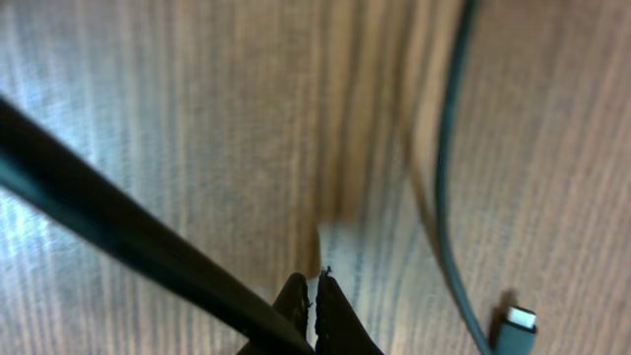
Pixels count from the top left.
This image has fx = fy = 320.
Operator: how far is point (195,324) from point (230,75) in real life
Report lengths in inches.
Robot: 3.1 in.
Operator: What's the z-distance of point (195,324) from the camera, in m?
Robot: 0.104 m.
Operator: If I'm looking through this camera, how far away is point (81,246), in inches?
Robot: 3.6 in.
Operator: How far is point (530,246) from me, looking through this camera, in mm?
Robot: 118 mm.
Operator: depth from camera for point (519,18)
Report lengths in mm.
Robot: 92 mm.
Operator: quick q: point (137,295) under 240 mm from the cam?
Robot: Yes.
